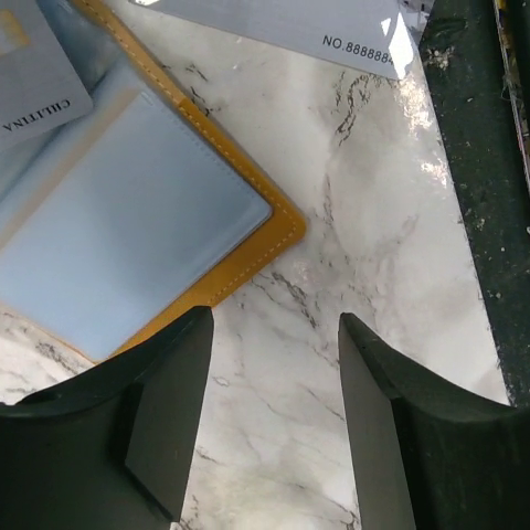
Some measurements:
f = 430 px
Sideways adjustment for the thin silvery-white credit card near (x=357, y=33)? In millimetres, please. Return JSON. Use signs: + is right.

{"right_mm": 26}

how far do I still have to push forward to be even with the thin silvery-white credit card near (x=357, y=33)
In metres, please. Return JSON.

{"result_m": 0.05}

